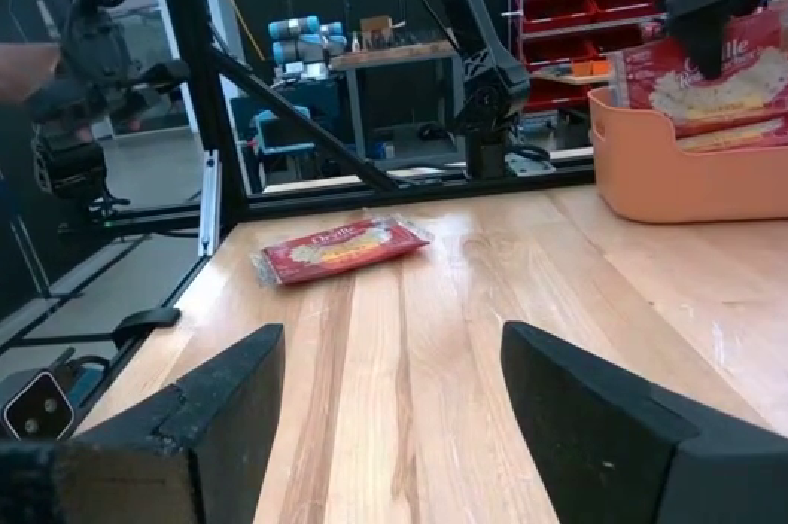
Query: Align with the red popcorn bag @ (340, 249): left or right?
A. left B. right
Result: A. left
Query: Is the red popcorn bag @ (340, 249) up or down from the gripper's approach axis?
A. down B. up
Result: A. down
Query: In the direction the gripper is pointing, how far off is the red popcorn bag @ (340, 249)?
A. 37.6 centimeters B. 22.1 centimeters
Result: A. 37.6 centimeters
